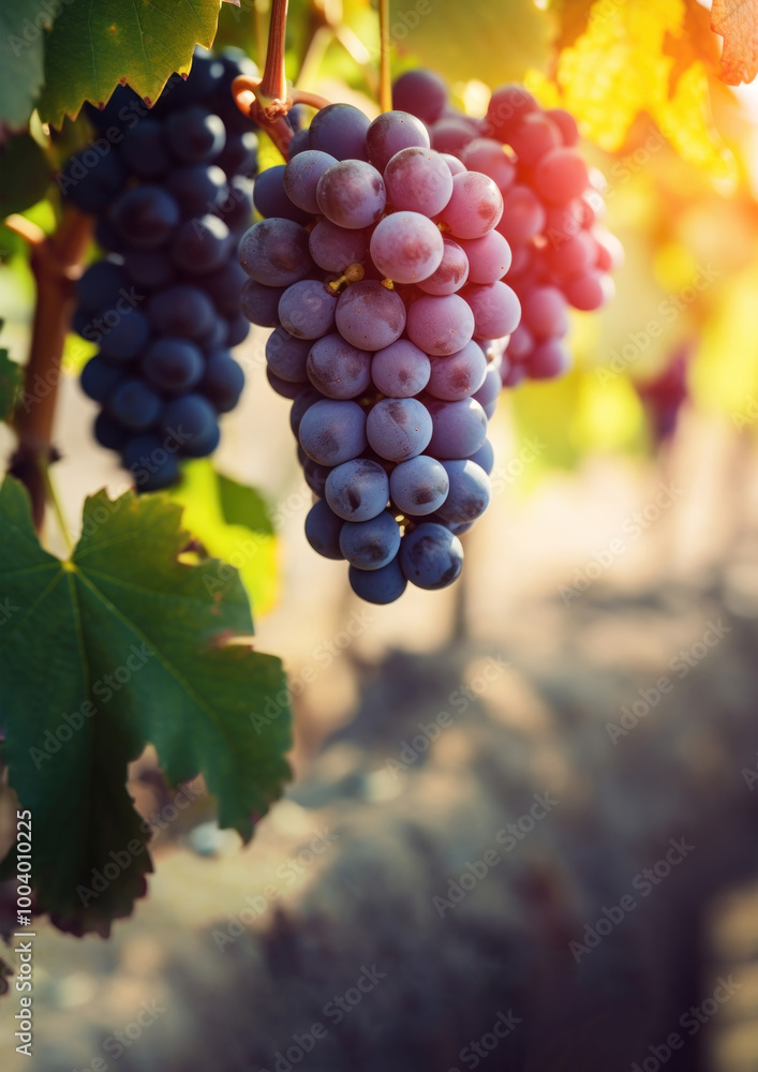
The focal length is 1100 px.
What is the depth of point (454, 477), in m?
0.296
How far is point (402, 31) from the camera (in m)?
0.394
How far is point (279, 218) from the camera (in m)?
0.290
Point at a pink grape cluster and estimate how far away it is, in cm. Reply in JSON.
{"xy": [385, 340], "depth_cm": 28.1}
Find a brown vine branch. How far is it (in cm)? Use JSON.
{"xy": [45, 346], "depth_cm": 39.6}
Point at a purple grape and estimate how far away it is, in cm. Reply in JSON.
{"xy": [406, 247], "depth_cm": 26.8}
